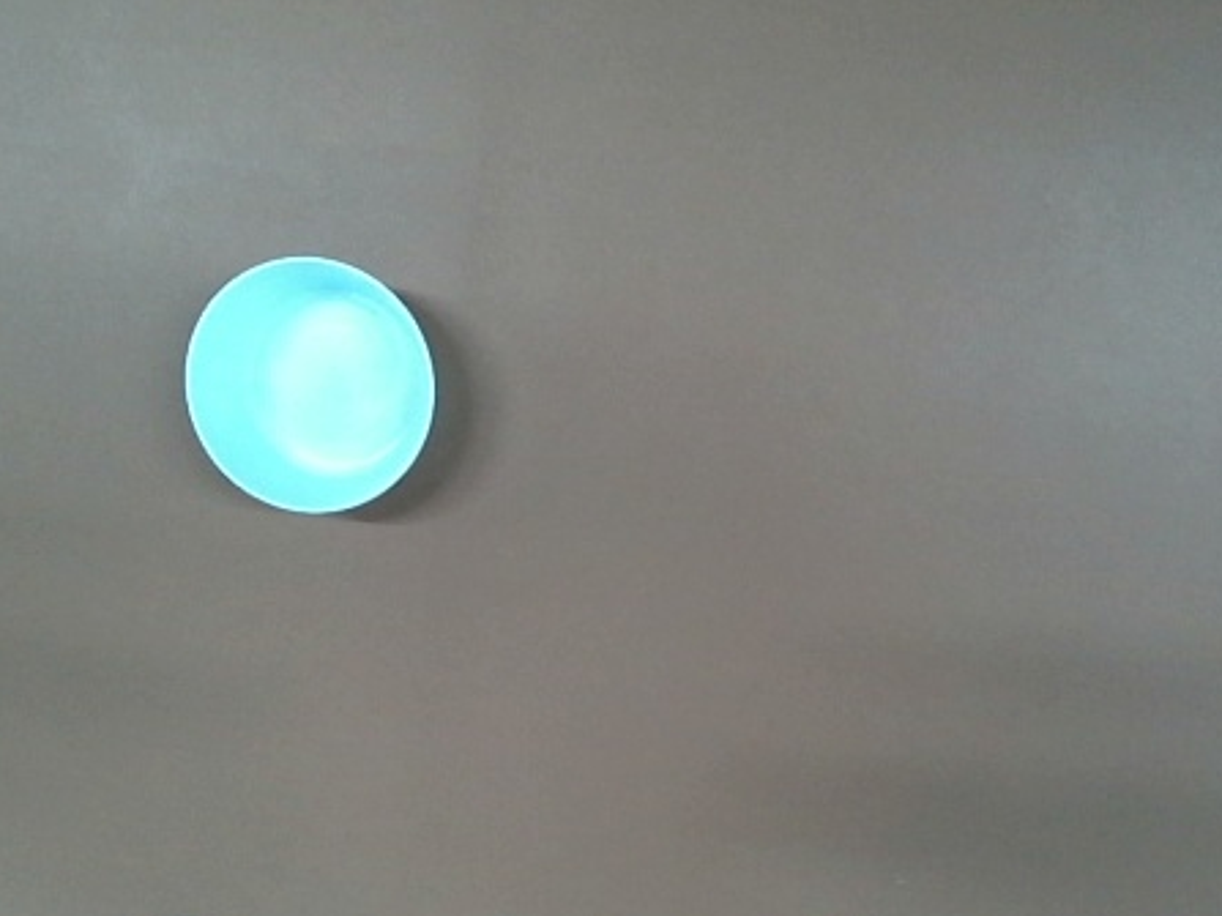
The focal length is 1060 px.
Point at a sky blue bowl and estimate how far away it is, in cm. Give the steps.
Pixel: (313, 384)
Edges: (310, 258), (310, 512)
Size in the image = 512 - 258 = 254 px
Actual size ≈ 12.1 cm
Distance from the camera = focal length · actual size / size in the image = 1060 · 12.1 / 254 = 50.5 cm
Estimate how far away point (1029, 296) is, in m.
0.514
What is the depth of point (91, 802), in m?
0.589
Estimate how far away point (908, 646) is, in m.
0.548
